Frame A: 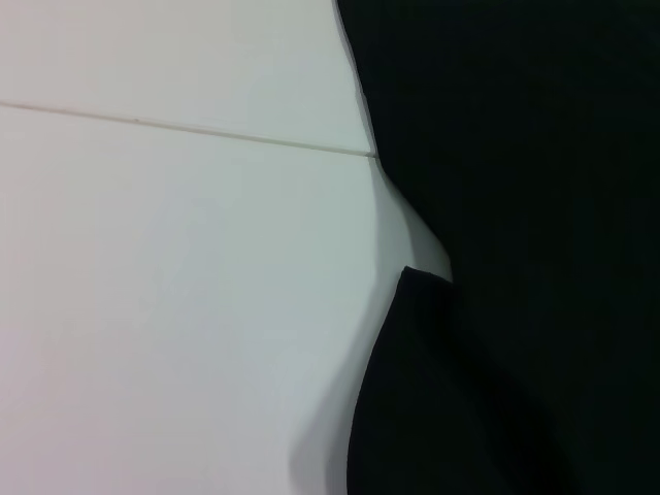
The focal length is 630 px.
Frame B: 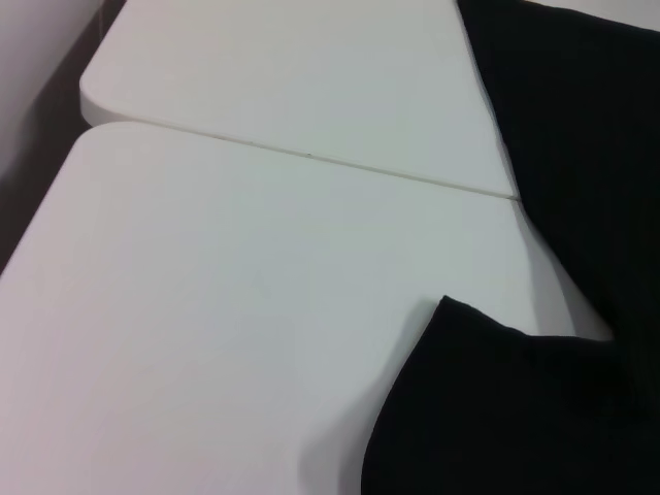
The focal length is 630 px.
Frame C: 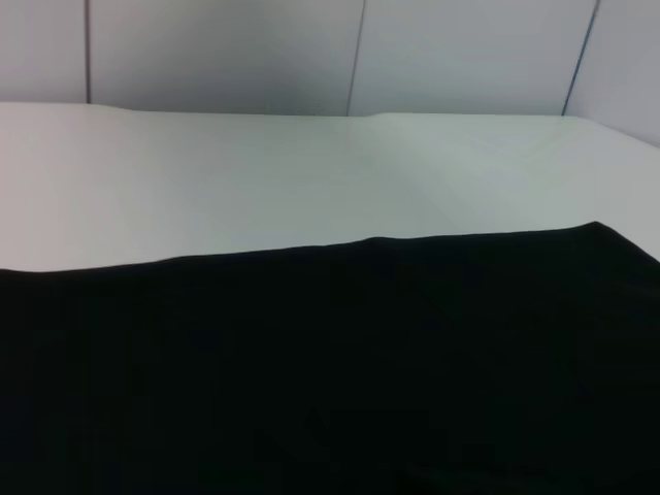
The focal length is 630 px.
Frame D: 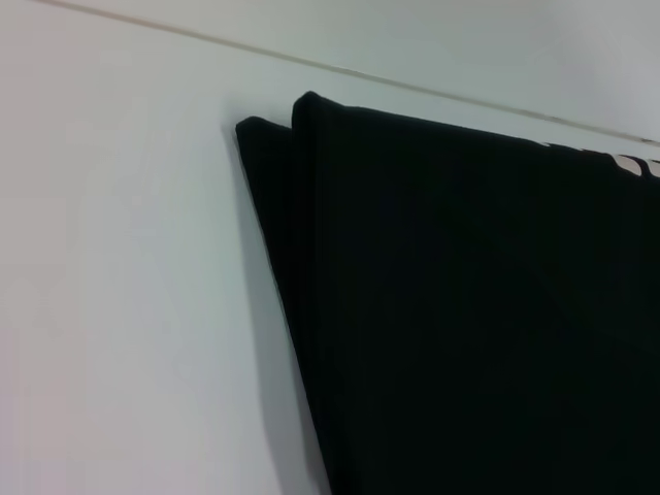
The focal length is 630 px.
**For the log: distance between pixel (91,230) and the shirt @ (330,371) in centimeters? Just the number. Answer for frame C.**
23

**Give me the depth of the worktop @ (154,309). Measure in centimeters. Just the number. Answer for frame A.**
24

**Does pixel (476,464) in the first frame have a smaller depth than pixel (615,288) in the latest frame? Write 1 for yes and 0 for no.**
1

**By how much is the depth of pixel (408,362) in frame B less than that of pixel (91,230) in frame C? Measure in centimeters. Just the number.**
20

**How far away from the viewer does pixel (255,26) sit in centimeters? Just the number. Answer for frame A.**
40

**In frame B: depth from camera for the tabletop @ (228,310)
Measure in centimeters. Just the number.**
27

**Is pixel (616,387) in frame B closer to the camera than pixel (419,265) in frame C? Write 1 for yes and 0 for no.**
1

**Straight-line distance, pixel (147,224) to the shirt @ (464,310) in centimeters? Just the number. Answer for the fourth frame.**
14

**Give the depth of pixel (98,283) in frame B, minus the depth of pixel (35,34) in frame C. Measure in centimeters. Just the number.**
-45

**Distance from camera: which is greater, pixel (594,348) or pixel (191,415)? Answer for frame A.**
pixel (594,348)

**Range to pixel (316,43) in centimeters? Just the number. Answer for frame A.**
41

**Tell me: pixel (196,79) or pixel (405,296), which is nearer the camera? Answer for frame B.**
pixel (405,296)

